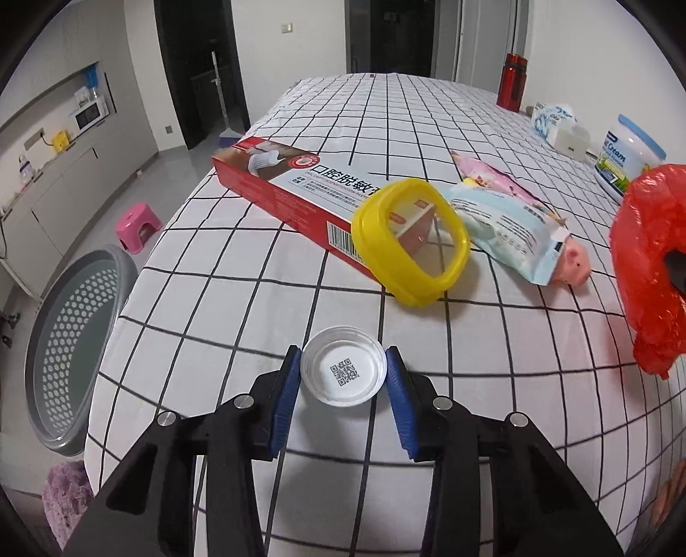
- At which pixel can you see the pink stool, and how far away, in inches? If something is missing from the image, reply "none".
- (x=137, y=225), 47.9 inches
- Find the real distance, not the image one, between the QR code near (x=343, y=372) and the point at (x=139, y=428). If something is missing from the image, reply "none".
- That's roughly 5.1 inches.
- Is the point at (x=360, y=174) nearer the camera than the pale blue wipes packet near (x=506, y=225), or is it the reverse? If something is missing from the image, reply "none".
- The pale blue wipes packet near (x=506, y=225) is nearer.
